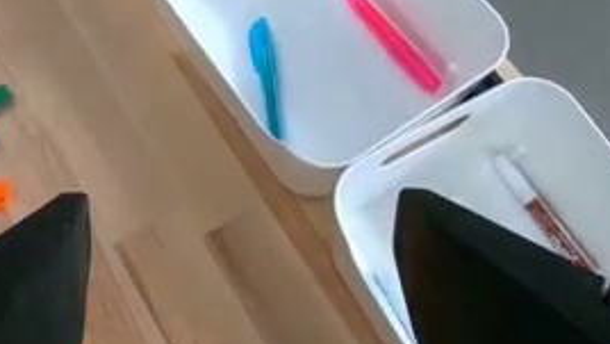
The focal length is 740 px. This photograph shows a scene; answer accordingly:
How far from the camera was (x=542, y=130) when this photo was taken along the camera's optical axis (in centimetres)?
42.4

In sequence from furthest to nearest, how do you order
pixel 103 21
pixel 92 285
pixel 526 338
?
1. pixel 103 21
2. pixel 92 285
3. pixel 526 338

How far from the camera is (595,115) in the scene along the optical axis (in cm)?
148.0

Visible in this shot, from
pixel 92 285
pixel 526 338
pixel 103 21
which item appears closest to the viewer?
pixel 526 338

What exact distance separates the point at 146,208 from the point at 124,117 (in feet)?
0.202

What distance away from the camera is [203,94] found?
1.521ft

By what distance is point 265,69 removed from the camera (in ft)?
1.506

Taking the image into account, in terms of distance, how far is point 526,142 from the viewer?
1.437ft

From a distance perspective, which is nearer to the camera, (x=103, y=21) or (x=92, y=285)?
(x=92, y=285)

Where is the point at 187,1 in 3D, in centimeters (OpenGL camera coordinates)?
(-7.8, 11.4, -47.9)

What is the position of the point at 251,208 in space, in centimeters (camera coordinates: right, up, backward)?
(-3.3, -2.1, -44.2)

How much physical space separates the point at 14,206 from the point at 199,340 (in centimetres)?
13.5

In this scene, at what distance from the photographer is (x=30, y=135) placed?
0.440m

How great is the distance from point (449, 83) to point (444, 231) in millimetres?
382

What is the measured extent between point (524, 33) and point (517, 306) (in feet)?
5.006

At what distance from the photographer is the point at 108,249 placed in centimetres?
42.4

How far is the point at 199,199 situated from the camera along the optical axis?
440 millimetres

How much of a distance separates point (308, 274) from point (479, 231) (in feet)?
1.127

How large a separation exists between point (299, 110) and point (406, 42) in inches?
3.23

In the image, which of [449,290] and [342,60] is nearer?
[449,290]

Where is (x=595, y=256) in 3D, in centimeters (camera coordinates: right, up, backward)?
(15.5, -4.4, -43.9)

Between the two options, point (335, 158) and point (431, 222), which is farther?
point (335, 158)

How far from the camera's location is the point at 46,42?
46.3 centimetres
